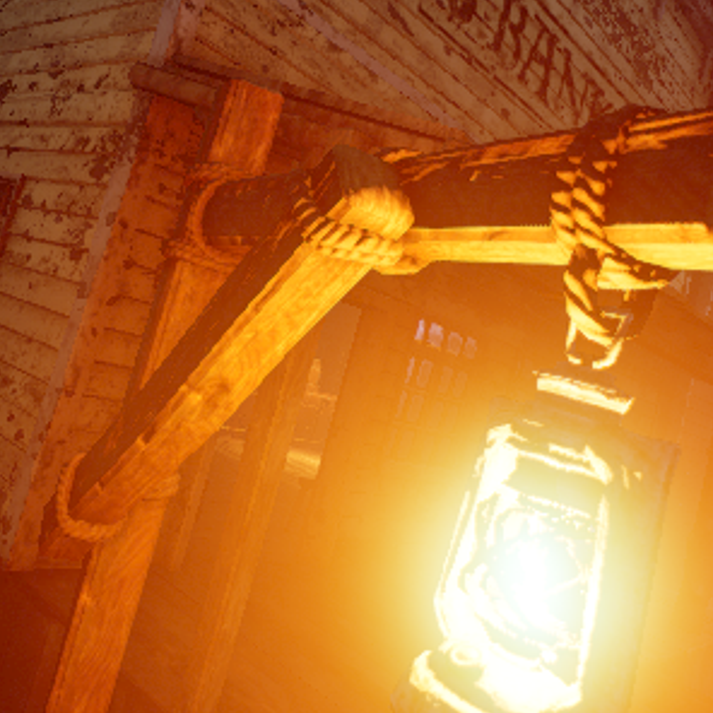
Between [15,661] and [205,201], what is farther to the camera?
[15,661]

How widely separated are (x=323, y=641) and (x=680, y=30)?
9.45 meters

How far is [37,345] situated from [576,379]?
4.49 metres

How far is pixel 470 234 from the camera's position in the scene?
42.5 inches

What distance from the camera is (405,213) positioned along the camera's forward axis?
1.18 meters

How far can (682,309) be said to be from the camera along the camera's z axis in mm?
5615

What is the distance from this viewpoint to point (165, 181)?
4.71 metres

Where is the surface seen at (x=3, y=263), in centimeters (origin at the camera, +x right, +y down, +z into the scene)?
(-256, -68, 525)

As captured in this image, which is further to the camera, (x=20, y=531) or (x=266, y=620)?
(x=266, y=620)

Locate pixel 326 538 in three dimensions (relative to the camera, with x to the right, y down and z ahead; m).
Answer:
(-0.29, 1.46, 6.66)

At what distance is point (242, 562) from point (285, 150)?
9.27ft

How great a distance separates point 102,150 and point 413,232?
408 centimetres

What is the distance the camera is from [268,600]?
5468 millimetres

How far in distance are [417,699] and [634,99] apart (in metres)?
10.2

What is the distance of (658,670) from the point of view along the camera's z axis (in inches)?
307

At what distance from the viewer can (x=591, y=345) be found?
18.8 feet

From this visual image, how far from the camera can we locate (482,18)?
7.01m

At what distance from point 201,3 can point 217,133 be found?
121 inches

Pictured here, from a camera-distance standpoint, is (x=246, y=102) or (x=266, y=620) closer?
(x=246, y=102)

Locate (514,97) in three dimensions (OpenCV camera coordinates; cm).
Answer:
(154, -262, 770)

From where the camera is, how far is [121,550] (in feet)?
6.76

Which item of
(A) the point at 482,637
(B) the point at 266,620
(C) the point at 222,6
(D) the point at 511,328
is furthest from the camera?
(D) the point at 511,328

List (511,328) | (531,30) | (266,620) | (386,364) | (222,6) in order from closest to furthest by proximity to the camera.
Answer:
1. (222,6)
2. (266,620)
3. (386,364)
4. (531,30)
5. (511,328)
